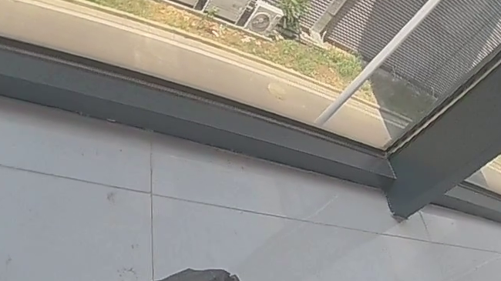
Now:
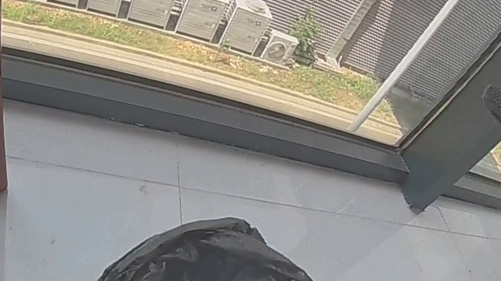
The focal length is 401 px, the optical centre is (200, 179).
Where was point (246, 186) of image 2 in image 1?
[223, 193]
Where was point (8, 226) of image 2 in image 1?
out of view
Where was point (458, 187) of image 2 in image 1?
[448, 196]
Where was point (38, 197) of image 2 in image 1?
out of view
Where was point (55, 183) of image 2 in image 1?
[14, 190]
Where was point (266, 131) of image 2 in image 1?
[250, 131]
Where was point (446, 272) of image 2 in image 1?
out of view
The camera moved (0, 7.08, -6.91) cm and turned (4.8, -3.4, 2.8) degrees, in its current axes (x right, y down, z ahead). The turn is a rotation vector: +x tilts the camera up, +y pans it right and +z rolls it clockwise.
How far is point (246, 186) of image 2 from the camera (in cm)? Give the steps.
Same point in image 1: (223, 193)
Lens distortion: small
Without the rotation = (223, 193) rotated by (-4.8, 3.4, -2.8) degrees = (249, 225)
Disparity in y = 225 - 186 = 39 px
Pixels from centre = 225 - 179 = 46 px
Depth = (focal length * move down - pixels from centre * move ahead) / disparity = (401 * 7.08 - 46 * (-6.91)) / 39 = (2839.08 - (-317.86)) / 39 = 3156.94 / 39 = 80.9 cm
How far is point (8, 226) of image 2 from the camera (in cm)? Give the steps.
Same point in image 1: out of view, so can't triangulate
Depth by eye ~ 56.5 cm
